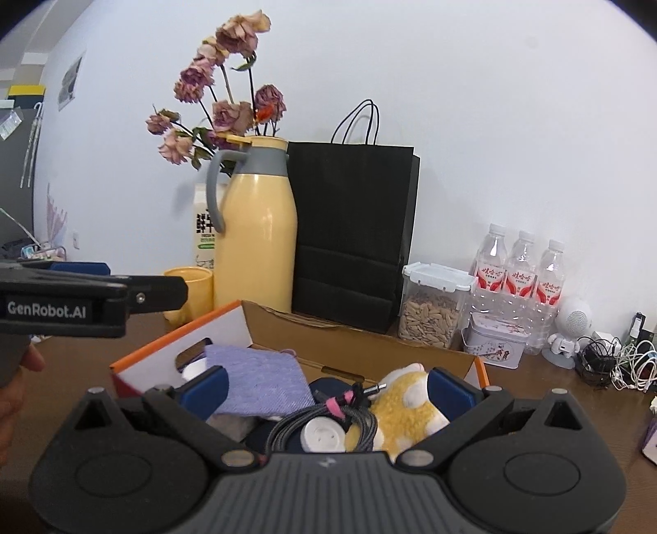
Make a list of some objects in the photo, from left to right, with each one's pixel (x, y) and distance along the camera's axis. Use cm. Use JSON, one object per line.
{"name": "dried pink flower", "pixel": [157, 124], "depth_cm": 53.7}
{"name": "dried pink flower", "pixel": [176, 148], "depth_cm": 48.7}
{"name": "dried pink flower", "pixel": [184, 92], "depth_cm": 47.9}
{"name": "yellow mug", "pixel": [198, 280], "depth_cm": 47.1}
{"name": "dried pink flower", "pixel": [199, 72], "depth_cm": 39.3}
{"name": "dried pink flower", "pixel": [209, 49], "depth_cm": 40.9}
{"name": "dried pink flower", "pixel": [237, 118], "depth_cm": 45.7}
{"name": "yellow thermos jug", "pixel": [255, 222], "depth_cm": 44.0}
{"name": "purple cloth", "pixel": [263, 383], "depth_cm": 26.8}
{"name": "dried pink flower", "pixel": [267, 96], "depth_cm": 44.1}
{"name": "coiled black cable", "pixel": [277, 440], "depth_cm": 22.9}
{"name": "cardboard box", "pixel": [321, 349], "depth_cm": 39.8}
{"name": "black paper bag", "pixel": [355, 204], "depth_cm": 51.1}
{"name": "yellow plush toy", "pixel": [404, 413], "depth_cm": 22.1}
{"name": "clear plastic food container", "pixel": [435, 295], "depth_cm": 47.0}
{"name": "clear plastic bottle", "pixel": [491, 257], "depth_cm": 51.0}
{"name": "clear plastic bottle", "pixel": [521, 264], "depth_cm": 48.7}
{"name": "clear plastic bottle", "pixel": [551, 275], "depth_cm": 45.4}

